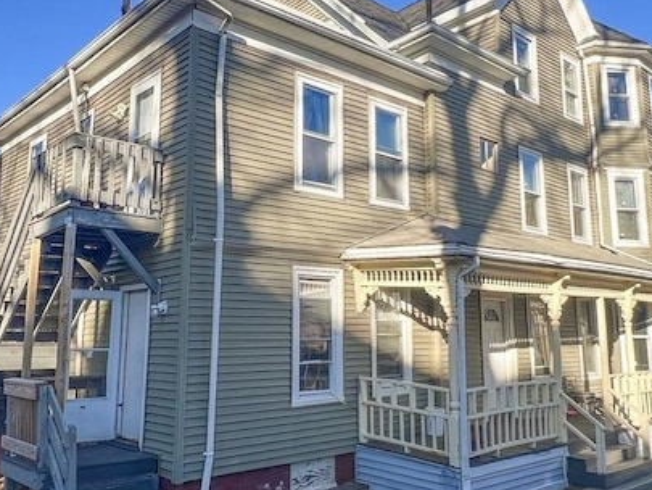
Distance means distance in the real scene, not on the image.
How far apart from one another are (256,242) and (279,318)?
3.78 feet

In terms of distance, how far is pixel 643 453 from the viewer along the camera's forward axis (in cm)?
1188

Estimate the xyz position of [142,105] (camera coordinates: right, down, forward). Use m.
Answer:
(-2.96, -2.24, 10.14)

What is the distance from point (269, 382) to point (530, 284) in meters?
4.39

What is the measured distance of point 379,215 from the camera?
1105 cm

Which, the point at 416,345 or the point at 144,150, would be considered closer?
the point at 144,150

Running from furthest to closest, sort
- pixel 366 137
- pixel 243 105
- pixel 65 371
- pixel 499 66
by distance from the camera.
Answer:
pixel 499 66 → pixel 366 137 → pixel 243 105 → pixel 65 371

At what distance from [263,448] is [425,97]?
281 inches

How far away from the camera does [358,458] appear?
990cm

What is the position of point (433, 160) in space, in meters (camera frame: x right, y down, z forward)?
(2.02, -1.59, 11.96)

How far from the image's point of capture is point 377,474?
9.59 meters

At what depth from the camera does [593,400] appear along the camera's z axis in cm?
1408

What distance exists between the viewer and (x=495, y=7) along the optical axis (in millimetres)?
14081

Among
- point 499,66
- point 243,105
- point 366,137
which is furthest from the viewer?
point 499,66

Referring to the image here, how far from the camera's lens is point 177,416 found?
8031mm

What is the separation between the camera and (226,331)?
8608 mm

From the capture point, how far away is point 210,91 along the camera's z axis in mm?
8923

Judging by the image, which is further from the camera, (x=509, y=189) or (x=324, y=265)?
(x=509, y=189)

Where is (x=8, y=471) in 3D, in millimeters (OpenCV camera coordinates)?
(-4155, 2957, 8310)

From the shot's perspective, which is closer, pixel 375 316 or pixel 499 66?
pixel 375 316

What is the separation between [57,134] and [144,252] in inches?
200

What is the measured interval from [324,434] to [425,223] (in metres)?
3.92

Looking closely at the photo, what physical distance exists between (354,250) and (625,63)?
1116 centimetres
